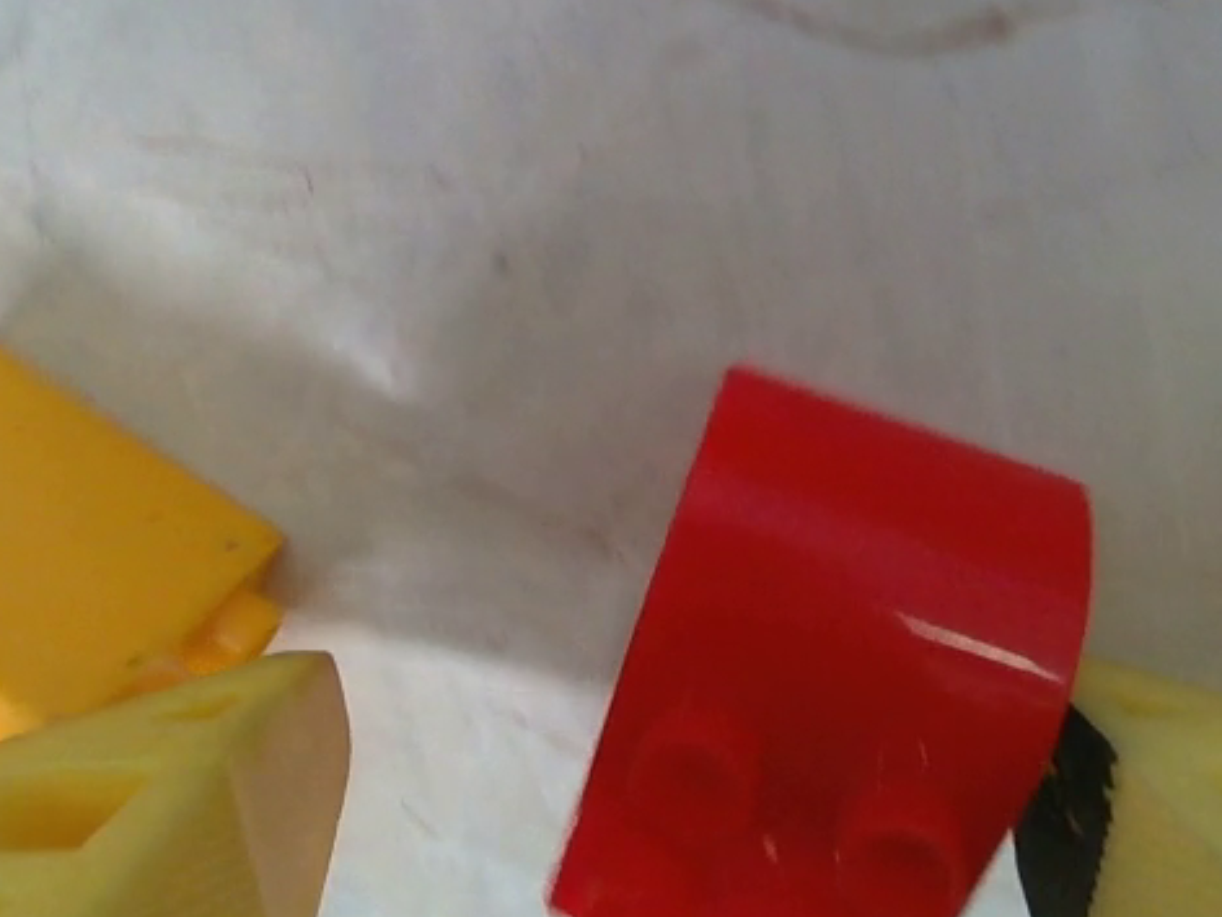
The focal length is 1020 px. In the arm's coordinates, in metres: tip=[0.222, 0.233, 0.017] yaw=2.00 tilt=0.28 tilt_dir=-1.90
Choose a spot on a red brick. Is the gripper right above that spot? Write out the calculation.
Red brick: at (834, 669)
Spot straight below the gripper: (669, 705)
Gap right in the image ~ 0.015 m
Gap up in the image ~ 0.015 m
Image right, in the arm's axes = (cos(yaw), sin(yaw)) = (cos(2.00), sin(2.00)) = (-0.416, 0.909)
Image up, in the arm's axes = (-sin(yaw), cos(yaw)) = (-0.909, -0.416)
Move = gap right * image right + gap up * image up = 0.015 * (-0.416, 0.909) + 0.015 * (-0.909, -0.416) = (-0.020, 0.007) m
Goal = tip + move = (0.222, 0.233) + (-0.020, 0.007) = (0.202, 0.240) m
Distance to move = sqrt((-0.020)**2 + 0.007**2) = 0.021 m
Lined up (within 0.02 m)? 0.021 >= 0.02, so no
